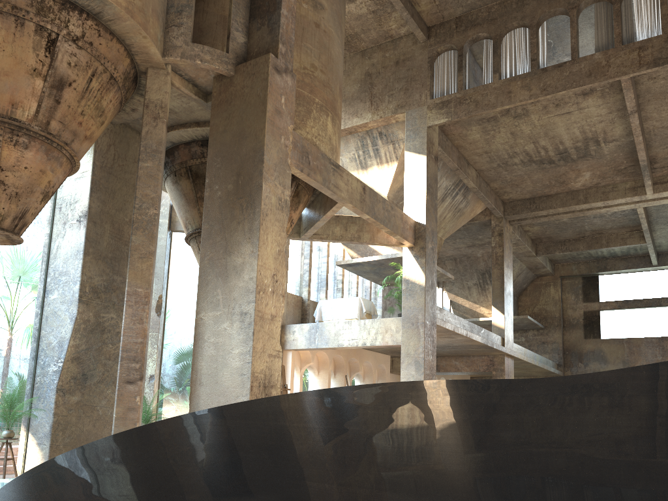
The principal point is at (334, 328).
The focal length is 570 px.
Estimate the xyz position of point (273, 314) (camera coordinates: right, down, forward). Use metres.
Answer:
(-0.82, -0.18, 7.79)

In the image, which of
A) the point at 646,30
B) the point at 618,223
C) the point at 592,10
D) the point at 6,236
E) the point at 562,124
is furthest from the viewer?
the point at 618,223

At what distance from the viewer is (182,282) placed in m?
55.6

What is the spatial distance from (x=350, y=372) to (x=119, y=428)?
497 inches

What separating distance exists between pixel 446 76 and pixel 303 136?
620 cm

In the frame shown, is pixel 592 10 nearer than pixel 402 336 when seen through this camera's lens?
No

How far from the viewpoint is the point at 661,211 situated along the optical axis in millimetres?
20912

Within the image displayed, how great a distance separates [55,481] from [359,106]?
1615 centimetres

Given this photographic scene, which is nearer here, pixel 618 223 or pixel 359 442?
pixel 359 442

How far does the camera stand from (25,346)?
41.9 meters

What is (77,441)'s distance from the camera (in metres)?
9.42

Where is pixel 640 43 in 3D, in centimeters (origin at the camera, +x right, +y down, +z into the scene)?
(640, -595, 1199)

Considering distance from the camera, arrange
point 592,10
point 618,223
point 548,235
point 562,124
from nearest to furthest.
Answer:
point 562,124 < point 592,10 < point 618,223 < point 548,235

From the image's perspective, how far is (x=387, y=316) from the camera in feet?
73.5

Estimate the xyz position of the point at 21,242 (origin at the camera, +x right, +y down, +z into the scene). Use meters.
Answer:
(-4.27, -1.17, 7.82)

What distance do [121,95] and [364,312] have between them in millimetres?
9243

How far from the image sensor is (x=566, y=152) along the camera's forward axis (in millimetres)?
16760

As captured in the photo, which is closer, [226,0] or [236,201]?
[236,201]

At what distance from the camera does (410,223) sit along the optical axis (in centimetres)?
1393

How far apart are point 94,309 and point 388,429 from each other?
9.49 m

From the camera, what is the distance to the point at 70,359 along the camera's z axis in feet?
30.4

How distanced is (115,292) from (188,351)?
147ft

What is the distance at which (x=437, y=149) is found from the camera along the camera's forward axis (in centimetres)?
1492
